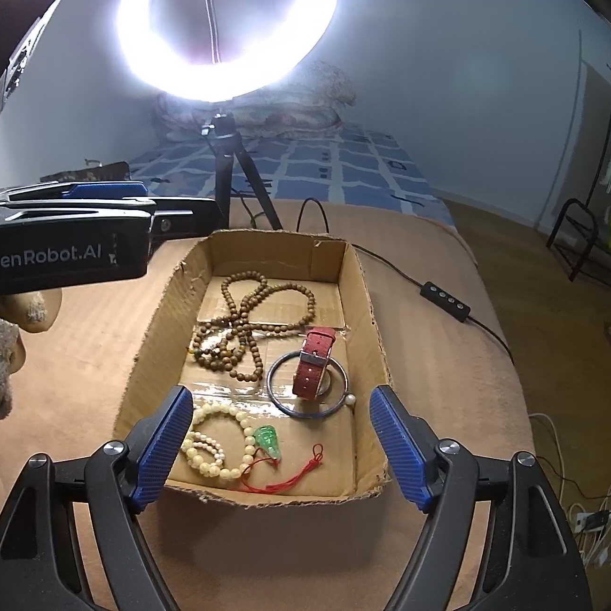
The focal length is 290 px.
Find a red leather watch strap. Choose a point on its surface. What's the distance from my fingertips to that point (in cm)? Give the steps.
Where the fingertips would meet: pixel (283, 392), depth ≈ 12.9 cm
Red leather watch strap: pixel (319, 340), depth ≈ 21.0 cm
Forward = object depth - fingertip depth = 21.0 - 12.9 = 8.1 cm
Right of the fingertips ≈ 2.7 cm
Down from the fingertips ≈ -1.6 cm
Distance = √(forward² + right² + down²) = √(8.1² + 2.7² + (-1.6)²) = 8.7 cm
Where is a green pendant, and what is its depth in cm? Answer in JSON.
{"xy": [264, 435], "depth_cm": 20.6}
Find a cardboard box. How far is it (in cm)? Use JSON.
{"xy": [325, 263], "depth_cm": 32.9}
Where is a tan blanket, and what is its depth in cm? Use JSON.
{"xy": [343, 556], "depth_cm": 14.8}
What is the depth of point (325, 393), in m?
0.239
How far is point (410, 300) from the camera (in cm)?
32.9
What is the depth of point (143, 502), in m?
0.063
